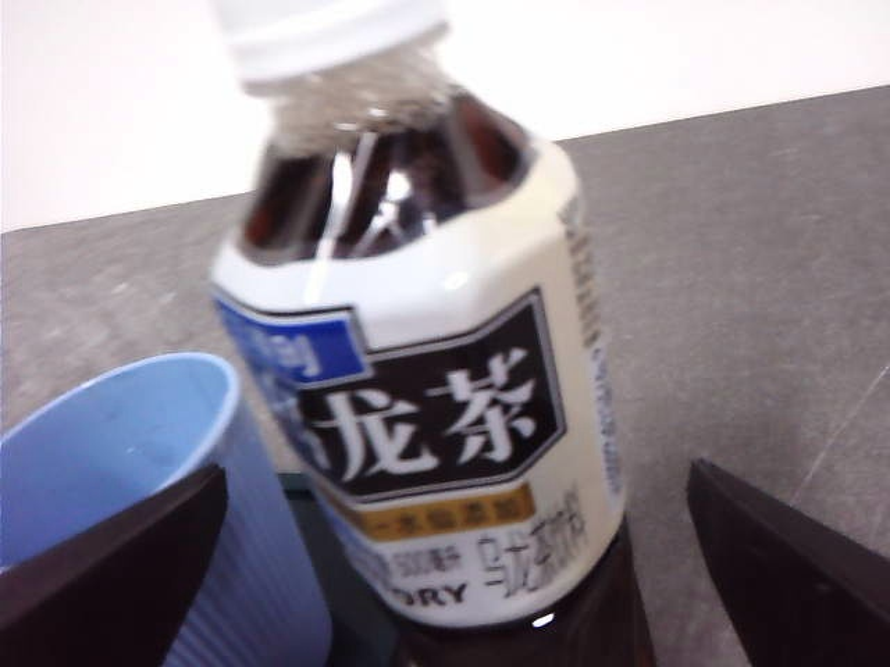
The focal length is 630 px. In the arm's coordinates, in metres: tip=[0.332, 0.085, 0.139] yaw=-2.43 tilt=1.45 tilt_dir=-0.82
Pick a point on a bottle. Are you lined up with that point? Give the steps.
Bottle: at (430, 377)
Going straight down, the gripper lands at: (461, 481)
Gap right in the picture ≈ 0.007 m (measured in the arm's xy plane; from this camera angle, the point appears left of the landing spot)
Gap up in the picture ≈ -0.022 m (measured in the arm's xy plane; from this camera angle, the point appears above the landing spot)
Picture right, in the arm's axes = (cos(yaw), sin(yaw)) = (cos(-2.43), sin(-2.43)) = (-0.757, -0.653)
Picture up, in the arm's axes = (-sin(yaw), cos(yaw)) = (0.653, -0.757)
Move = gap right × picture right + gap up × picture up = 0.007 × (-0.757, -0.653) + (-0.022) × (0.653, -0.757) = (-0.020, 0.012) m
New position = tip + move = (0.332, 0.085) + (-0.020, 0.012) = (0.312, 0.097) m
Length of the move = √((-0.020)² + 0.012²) = 0.023 m
Lined up (within 0.02 m)? 0.023 ≥ 0.02, so no
